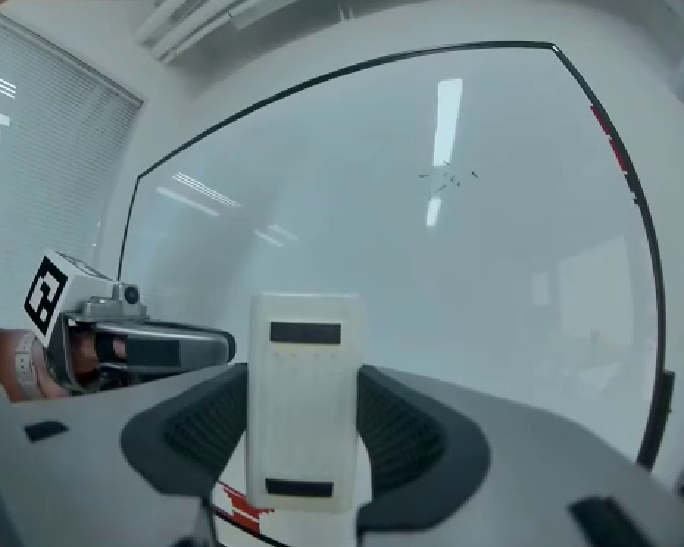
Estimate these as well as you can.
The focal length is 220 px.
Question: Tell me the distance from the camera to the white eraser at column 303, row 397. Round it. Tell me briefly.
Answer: 11 cm, roughly.

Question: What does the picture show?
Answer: It shows a gripper holding a whitish block in front of a whiteboard, with a second hand-held device at the left.

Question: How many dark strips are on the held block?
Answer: There are two dark strips on it.

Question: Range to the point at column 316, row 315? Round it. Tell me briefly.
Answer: 12 cm from the camera.

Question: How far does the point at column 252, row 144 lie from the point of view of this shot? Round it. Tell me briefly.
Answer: Estimated at 39 cm.

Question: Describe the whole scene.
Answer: A gripper holds a pale rectangular block with dark strips on it in front of a large whiteboard with a dark frame. The board has a small cluster of dark marks and reflects the ceiling lights. On the left, a person's hand is in another gripper-like device with a black-and-white marker on it, near a window with blinds.

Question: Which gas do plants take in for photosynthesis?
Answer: Carbon dioxide

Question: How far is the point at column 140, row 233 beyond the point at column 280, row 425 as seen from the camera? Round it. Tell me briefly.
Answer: Depth difference is 40 cm.

